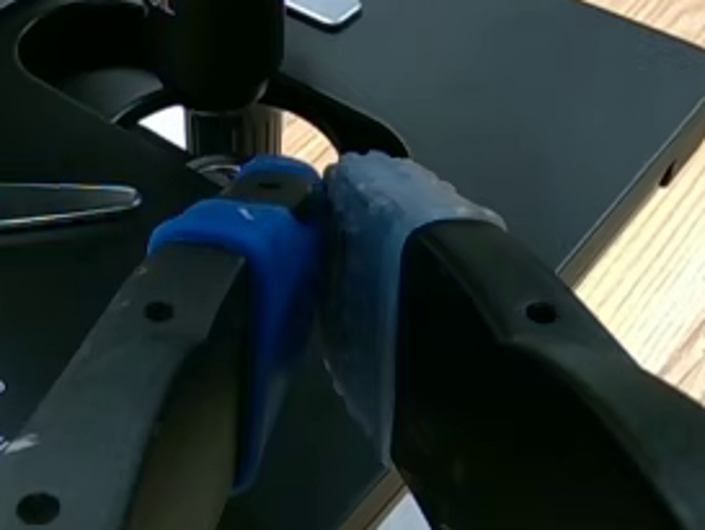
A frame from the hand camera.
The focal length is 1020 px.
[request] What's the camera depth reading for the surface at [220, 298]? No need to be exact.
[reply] That's 10 cm.
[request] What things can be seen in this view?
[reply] Two dark gripper fingers with blue and translucent tip covers, a black flat surface with a cutout, a dark cylindrical object with a shiny metal part, and light wood behind.
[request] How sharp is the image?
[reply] It is somewhat soft and blurry, with little fine detail in the dark areas.
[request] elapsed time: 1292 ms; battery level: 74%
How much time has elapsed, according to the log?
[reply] 1292 ms
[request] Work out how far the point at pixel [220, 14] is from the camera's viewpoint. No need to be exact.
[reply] Looks like 16 cm.
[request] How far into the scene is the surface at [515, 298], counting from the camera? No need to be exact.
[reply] It's 10 cm away.
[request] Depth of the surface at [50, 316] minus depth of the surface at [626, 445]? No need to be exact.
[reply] About 6 cm further away.
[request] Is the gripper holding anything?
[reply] Nothing that can be seen
